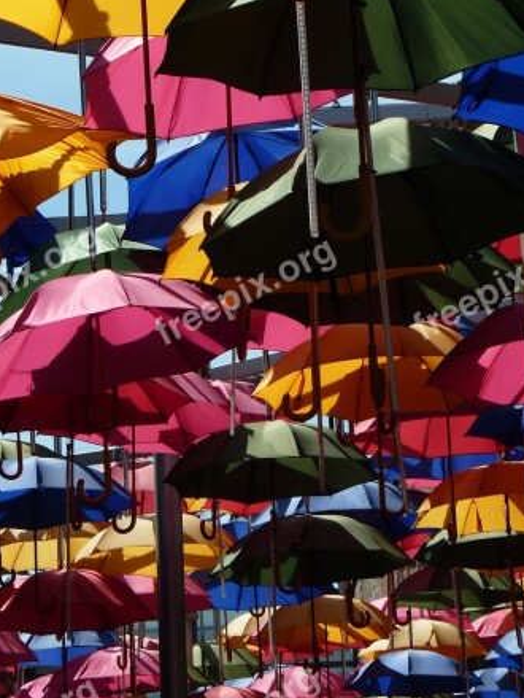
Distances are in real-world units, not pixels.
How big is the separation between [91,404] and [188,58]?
2780 millimetres

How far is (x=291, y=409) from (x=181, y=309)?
152 centimetres

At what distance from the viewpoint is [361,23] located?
4.12 m

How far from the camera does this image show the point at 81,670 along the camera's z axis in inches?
552

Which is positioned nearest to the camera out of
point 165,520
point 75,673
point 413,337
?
point 413,337

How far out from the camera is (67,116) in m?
5.83

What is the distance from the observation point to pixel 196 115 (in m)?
5.94

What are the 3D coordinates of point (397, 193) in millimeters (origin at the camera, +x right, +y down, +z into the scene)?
(397, -455, 4794)

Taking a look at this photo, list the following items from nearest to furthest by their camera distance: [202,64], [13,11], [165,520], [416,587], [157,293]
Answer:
[202,64] → [13,11] → [157,293] → [165,520] → [416,587]

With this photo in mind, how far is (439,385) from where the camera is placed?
6.39 metres

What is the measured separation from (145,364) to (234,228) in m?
1.81

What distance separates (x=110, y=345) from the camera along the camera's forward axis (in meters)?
6.03

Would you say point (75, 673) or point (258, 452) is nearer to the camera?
point (258, 452)

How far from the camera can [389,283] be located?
6396 millimetres

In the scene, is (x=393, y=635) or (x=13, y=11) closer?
(x=13, y=11)

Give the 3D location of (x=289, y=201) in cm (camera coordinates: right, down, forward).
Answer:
(7, -38, 427)

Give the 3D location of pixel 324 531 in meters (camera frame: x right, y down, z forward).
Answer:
(0.32, 0.94, 8.47)

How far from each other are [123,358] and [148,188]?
1354 mm

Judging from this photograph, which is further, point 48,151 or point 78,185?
point 78,185

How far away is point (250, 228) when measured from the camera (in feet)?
14.2

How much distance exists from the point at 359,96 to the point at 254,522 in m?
7.41

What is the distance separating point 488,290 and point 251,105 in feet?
4.02

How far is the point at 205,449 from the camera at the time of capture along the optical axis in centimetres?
735
